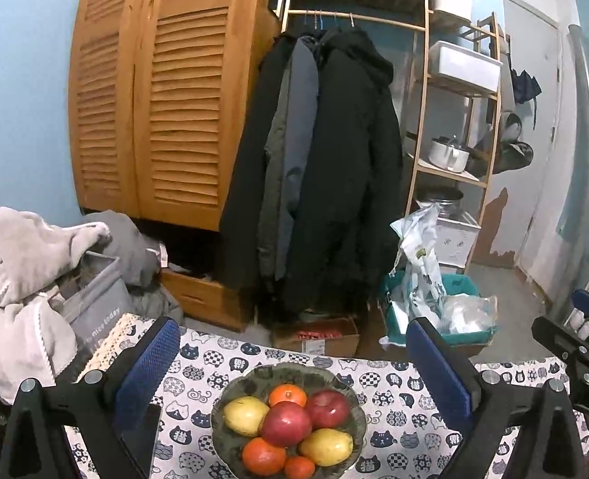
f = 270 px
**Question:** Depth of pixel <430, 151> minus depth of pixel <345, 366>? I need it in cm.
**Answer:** by 36.1 centimetres

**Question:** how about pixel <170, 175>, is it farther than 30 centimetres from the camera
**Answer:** yes

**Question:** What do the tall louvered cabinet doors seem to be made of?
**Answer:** Varnished wood

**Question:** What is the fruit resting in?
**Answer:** The fruit is resting in a dark, shallow bowl on the table.

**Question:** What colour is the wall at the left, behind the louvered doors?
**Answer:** Blue

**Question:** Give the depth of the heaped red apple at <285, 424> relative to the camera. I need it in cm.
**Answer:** Its depth is about 30.5 centimetres.

